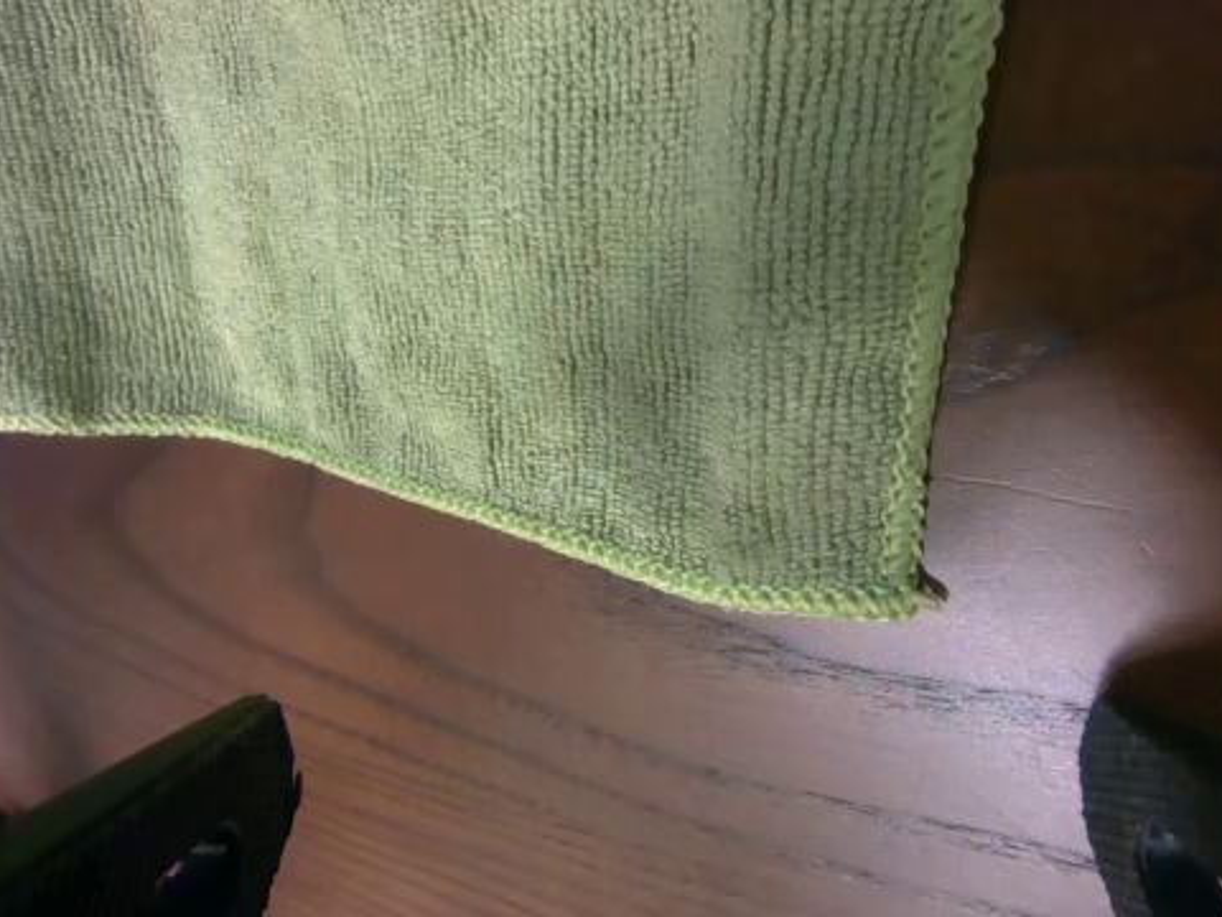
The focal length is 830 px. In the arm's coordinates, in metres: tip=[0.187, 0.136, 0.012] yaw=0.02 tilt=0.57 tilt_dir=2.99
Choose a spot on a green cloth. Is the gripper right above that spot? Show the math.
Green cloth: pixel (500, 253)
Where the gripper would land: (781, 646)
Offset right in the picture ≈ -0.046 m
Offset up in the picture ≈ 0.052 m
Picture right, in the arm's axes = (cos(yaw), sin(yaw)) = (cos(0.02), sin(0.02)) = (1.000, 0.020)
Picture up, in the arm's axes = (-sin(yaw), cos(yaw)) = (-0.020, 1.000)
Move = offset right × picture right + offset up × picture up = -0.046 × (1.000, 0.020) + 0.052 × (-0.020, 1.000) = (-0.047, 0.051) m
Goal = tip + move = (0.187, 0.136) + (-0.047, 0.051) = (0.140, 0.187) m
Length of the move = √((-0.047)² + 0.051²) = 0.069 m
Lined up (within 0.02 m)? 0.069 ≥ 0.02, so no
